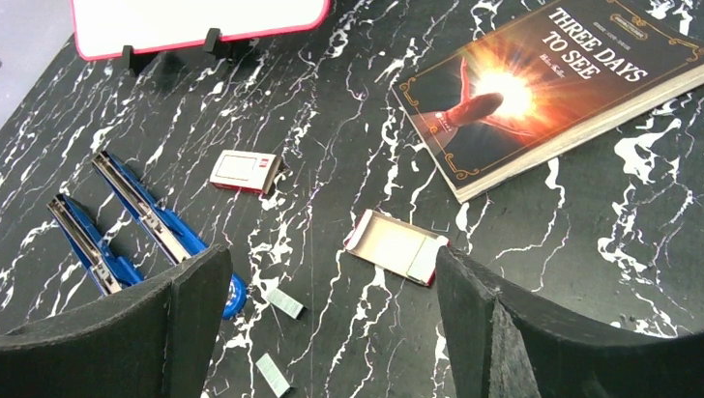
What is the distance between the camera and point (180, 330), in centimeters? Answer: 10.5 cm
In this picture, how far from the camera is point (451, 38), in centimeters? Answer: 42.0 cm
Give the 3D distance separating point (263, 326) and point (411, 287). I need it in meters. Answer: 0.127 m
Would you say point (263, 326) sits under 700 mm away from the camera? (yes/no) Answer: yes
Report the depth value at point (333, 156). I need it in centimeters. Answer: 40.2 cm
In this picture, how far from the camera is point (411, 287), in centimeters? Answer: 31.6 cm
